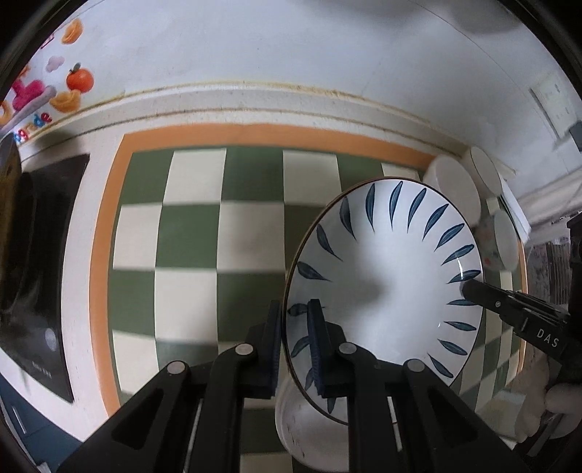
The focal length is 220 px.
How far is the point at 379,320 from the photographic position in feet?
0.58

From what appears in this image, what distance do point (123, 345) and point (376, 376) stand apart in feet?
0.94

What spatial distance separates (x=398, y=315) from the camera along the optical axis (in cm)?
17.9

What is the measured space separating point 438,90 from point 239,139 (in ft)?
1.13

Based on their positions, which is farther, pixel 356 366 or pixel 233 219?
pixel 233 219

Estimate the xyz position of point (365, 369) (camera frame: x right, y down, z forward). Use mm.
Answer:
(24, 41, 64)

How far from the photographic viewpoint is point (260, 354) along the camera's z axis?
0.255ft

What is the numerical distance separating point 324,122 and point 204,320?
0.34m

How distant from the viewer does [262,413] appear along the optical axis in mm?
211

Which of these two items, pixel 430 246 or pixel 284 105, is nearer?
pixel 430 246

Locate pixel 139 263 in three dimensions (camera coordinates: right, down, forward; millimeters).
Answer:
(-187, 19, 225)

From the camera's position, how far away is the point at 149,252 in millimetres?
230

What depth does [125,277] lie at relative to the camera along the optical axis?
0.713 ft

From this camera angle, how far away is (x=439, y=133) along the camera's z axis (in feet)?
1.11

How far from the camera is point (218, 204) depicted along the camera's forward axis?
260 mm

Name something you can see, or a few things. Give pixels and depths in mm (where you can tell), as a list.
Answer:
- tiled wall (254,47)
- white dish (302,429)
- green-and-cream checked mat (189,236): 245 mm
- black cooktop (43,254)

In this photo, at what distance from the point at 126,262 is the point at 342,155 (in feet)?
1.10
